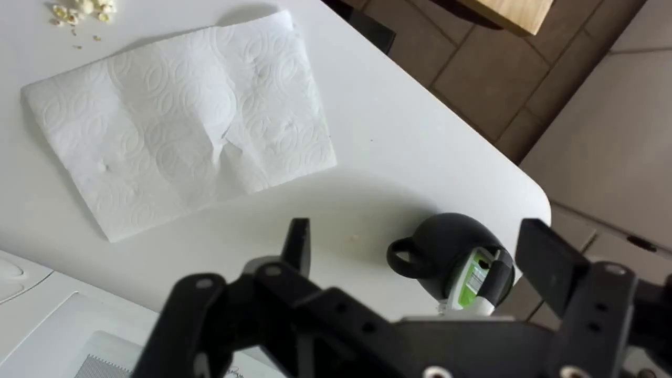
From end to end, how long is the paper towel at pixel (x=179, y=132)? Use a full sentence.
Answer: Taking its longest dimension, the paper towel at pixel (x=179, y=132) measures about 27.5 cm.
Would the paper towel at pixel (x=179, y=132) make it through a 40 cm-wide passage?
Answer: yes
Give the 3D distance separating the paper towel at pixel (x=179, y=132) and the rounded black mug at pixel (x=447, y=234). Use a full sentence.
Answer: Between the paper towel at pixel (x=179, y=132) and the rounded black mug at pixel (x=447, y=234), the distance is 31.3 cm.
